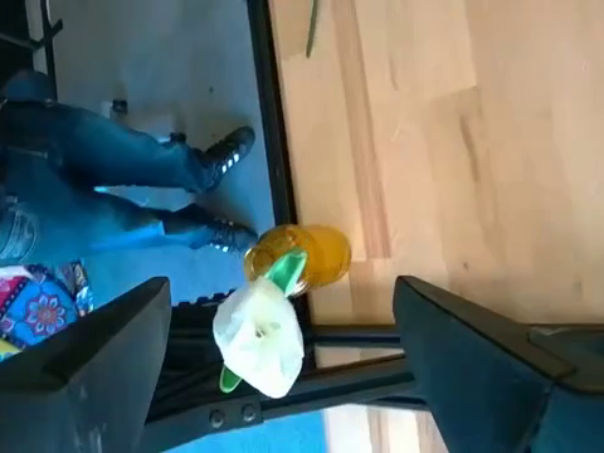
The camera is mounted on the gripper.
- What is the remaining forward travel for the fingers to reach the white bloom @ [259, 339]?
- Looks like 27 millimetres.
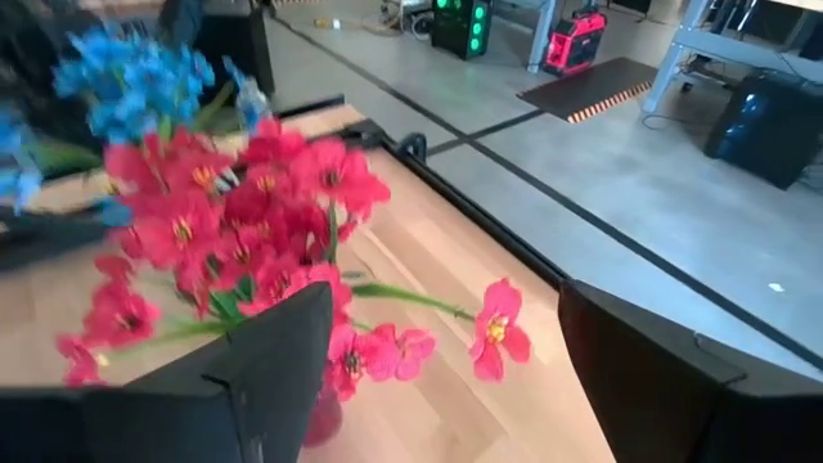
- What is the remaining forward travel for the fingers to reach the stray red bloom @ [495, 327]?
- Looks like 31 millimetres.
